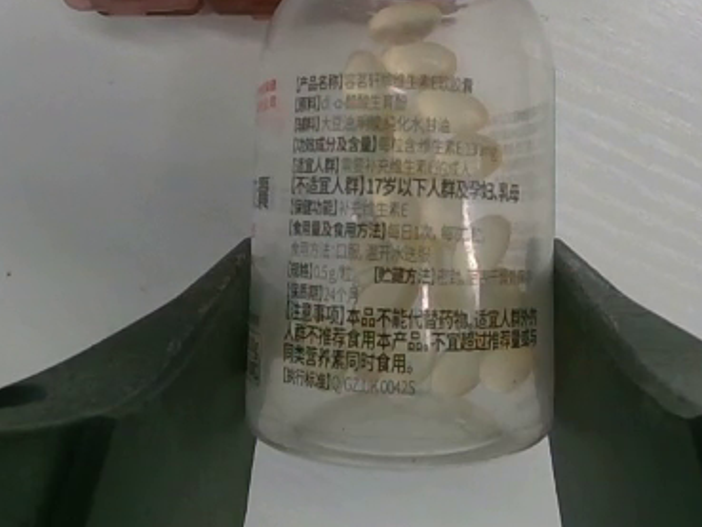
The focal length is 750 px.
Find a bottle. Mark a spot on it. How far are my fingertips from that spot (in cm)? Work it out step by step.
Where the fingertips would meet: pixel (408, 256), depth ~ 14.9 cm
Bottle: pixel (404, 238), depth ~ 10.4 cm
Ahead = object depth - fingertip depth = 10.4 - 14.9 = -4.5 cm
Right of the fingertips ~ 0.0 cm
Down from the fingertips ~ -0.8 cm
Total distance = sqrt(ahead**2 + right**2 + down**2) = sqrt((-4.5)**2 + 0.0**2 + (-0.8)**2) = 4.6 cm
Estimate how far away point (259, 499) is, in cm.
20.7
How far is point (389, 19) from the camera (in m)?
0.110
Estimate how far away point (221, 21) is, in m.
0.186
